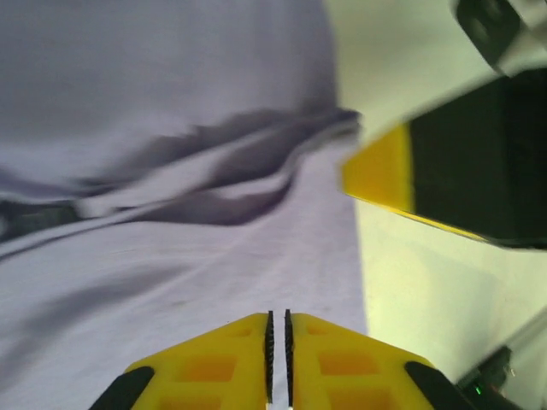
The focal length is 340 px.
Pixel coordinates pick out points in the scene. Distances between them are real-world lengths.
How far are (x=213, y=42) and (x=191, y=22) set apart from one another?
1.3 centimetres

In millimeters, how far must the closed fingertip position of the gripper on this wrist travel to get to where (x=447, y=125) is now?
92

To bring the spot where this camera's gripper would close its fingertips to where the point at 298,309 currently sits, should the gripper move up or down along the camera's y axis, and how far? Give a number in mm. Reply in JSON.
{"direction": "down", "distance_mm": 40}

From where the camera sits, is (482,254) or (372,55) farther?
(482,254)

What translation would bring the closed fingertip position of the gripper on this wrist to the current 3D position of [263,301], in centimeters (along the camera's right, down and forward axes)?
(-0.8, 2.8, 12.6)

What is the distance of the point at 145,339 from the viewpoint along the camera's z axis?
0.600ft

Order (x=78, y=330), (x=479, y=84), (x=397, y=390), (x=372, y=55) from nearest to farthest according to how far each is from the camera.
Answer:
(x=397, y=390) < (x=479, y=84) < (x=78, y=330) < (x=372, y=55)

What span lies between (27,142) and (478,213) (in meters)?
0.172

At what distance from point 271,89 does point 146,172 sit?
8.0 centimetres

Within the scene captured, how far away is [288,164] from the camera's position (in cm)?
20.2

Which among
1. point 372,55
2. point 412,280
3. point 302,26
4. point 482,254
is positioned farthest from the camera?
point 482,254

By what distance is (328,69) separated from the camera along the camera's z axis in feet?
0.654

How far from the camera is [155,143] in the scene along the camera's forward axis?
0.522 feet

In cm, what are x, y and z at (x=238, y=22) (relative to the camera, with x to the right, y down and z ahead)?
(-1.7, -9.0, 16.5)

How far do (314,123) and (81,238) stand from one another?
0.140 m

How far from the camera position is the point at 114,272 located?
0.164m

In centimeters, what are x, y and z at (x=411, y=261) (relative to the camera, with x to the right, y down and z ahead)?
(12.2, 5.1, 29.7)

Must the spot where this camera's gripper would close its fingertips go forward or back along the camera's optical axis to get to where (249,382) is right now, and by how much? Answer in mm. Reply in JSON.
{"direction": "back", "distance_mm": 35}

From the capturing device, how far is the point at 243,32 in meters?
0.167

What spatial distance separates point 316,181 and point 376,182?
82 mm

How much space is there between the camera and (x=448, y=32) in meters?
0.246

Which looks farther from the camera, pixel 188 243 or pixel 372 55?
pixel 372 55

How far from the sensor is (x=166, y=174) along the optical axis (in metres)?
0.165

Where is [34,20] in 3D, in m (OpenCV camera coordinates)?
(-0.090, -0.069, 0.125)

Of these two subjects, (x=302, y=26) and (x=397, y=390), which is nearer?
(x=397, y=390)

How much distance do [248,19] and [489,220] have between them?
0.463 ft

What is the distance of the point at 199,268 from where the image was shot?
18.9 cm
